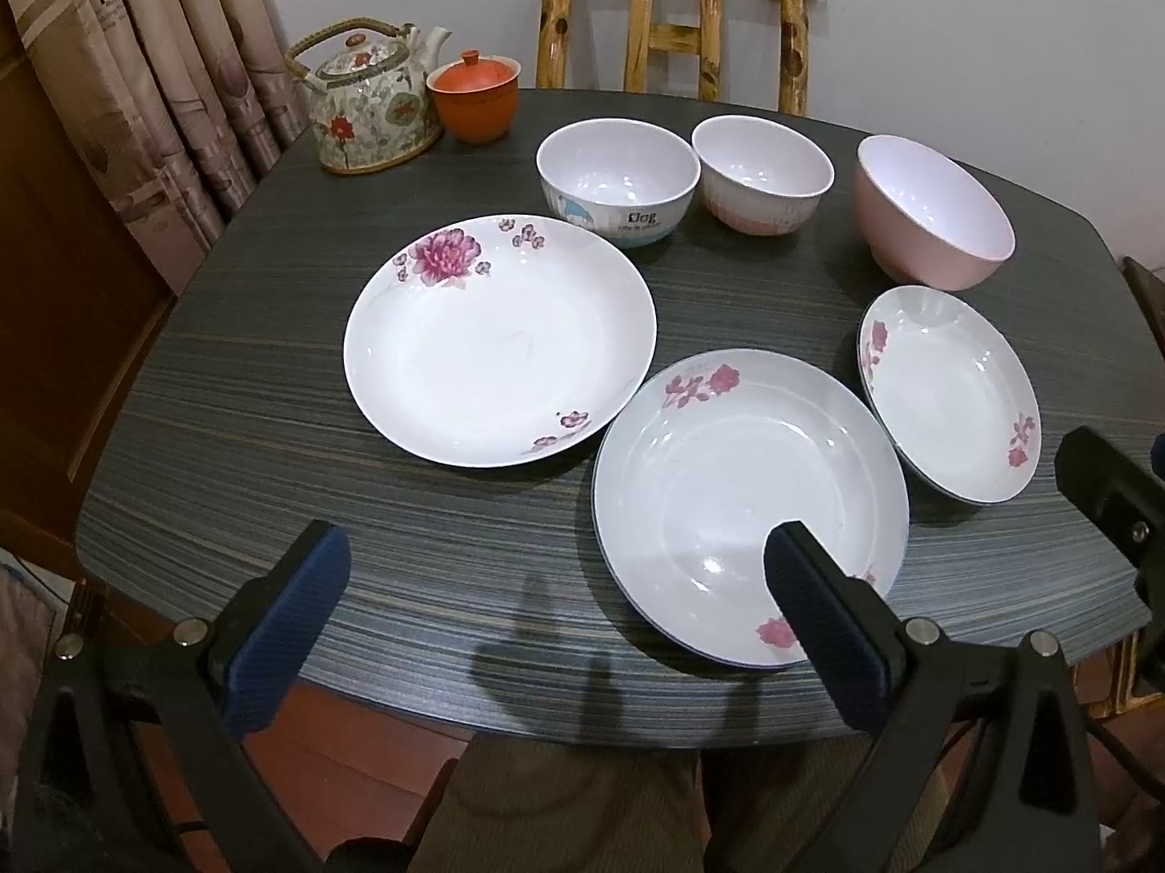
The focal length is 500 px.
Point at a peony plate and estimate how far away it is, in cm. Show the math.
Position in the image: (499, 340)
Endpoints: (343, 341), (656, 341)
Apparent size = 656 - 343 = 313 px
Real size ≈ 18.1 cm
Depth = focal length * real size / apparent size = 500 * 18.1 / 313 = 28.9 cm
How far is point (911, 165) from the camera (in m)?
0.322
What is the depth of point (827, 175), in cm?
31.6
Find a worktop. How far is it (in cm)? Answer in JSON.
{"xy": [236, 396], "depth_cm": 29.5}
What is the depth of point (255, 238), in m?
0.388
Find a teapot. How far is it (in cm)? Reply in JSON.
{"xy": [370, 107], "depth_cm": 37.8}
